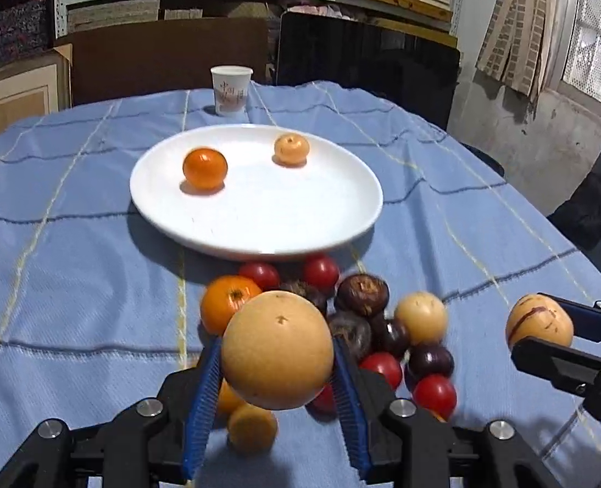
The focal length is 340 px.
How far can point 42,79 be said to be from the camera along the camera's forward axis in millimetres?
919

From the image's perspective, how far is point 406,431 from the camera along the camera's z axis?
6.9 centimetres

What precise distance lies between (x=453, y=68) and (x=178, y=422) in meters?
1.949

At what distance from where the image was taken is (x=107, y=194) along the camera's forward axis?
334 mm

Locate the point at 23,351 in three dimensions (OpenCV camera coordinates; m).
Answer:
(-0.198, 0.075, 0.173)

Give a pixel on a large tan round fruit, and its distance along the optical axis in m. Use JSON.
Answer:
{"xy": [277, 350], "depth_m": 0.096}

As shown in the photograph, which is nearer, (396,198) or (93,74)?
(396,198)

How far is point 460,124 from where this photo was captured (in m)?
1.683

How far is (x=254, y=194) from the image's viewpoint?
354mm

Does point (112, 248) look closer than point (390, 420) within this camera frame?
No

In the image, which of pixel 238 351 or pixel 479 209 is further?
pixel 479 209

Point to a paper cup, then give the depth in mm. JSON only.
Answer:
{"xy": [231, 89], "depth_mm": 524}

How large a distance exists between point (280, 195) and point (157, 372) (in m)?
0.226

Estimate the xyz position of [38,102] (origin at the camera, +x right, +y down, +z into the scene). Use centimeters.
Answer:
(-101.2, -58.2, 94.5)

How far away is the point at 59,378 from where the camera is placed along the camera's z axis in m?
0.168

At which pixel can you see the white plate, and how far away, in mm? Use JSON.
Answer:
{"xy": [335, 224], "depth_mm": 331}

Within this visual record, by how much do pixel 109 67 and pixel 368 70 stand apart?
3.653 feet

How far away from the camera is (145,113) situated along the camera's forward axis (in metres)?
0.548

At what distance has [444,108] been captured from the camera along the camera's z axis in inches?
64.95

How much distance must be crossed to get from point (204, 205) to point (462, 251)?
27.8 centimetres
